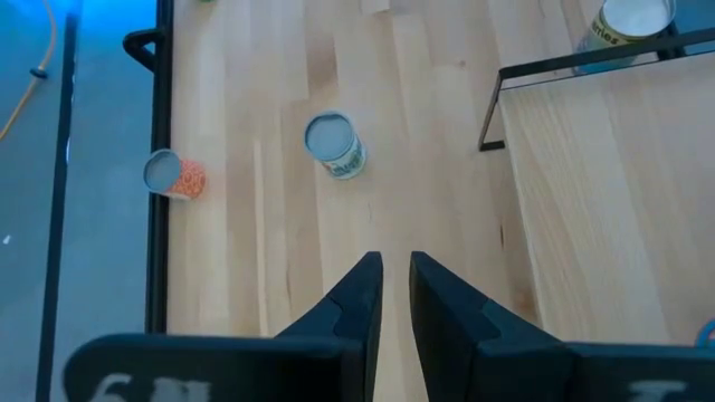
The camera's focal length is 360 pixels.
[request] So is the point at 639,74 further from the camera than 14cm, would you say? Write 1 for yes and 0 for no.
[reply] 1
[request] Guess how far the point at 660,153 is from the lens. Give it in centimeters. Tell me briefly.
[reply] In this image, the depth of the point at 660,153 is roughly 31cm.
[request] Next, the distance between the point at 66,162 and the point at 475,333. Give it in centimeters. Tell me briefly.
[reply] The actual distance between the point at 66,162 and the point at 475,333 is close to 222cm.
